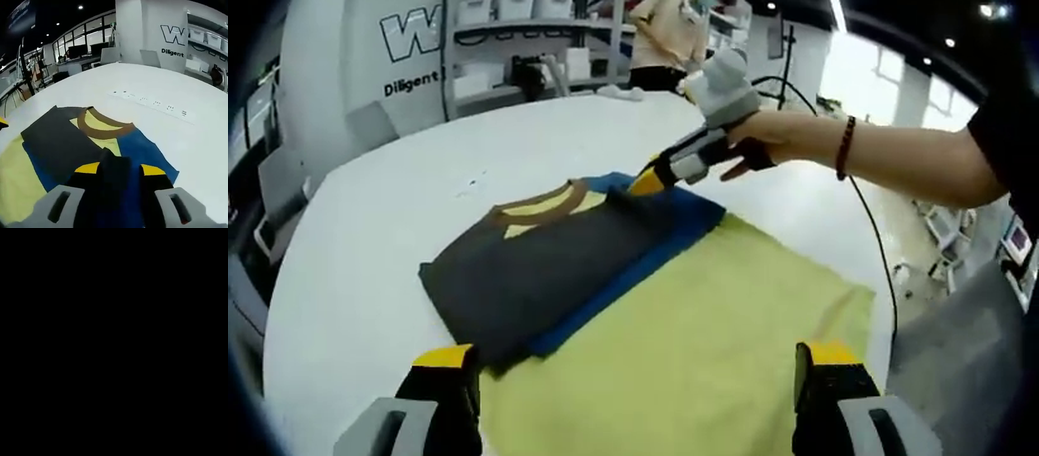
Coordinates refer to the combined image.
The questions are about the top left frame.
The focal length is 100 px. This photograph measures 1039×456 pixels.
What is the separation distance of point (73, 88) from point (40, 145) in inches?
12.71

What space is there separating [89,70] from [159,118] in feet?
2.269

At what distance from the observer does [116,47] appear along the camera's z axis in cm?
192.7

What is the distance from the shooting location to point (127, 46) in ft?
6.378

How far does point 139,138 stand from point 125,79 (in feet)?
1.186

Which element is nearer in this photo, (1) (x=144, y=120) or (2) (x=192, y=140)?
(2) (x=192, y=140)

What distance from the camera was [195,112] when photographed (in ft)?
0.737

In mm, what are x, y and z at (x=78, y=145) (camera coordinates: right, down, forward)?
(-65, 57, 168)

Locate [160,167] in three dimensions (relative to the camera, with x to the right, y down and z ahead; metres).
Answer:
(0.069, 0.079, 0.122)

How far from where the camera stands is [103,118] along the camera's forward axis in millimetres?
227

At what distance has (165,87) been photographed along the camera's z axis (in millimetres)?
366

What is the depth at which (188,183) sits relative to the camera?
0.092 m

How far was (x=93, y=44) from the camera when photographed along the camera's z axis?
10.593 ft

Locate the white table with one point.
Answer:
(207,142)

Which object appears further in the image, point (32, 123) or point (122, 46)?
point (122, 46)

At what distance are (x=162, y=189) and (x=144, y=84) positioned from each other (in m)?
0.394

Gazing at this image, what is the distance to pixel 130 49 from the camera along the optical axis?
1957 mm

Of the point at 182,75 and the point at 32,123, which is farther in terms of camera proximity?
the point at 182,75
